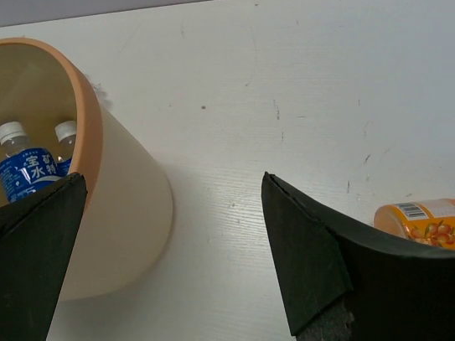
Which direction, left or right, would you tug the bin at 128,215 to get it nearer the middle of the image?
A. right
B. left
A
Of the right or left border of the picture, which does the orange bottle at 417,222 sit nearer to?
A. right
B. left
A
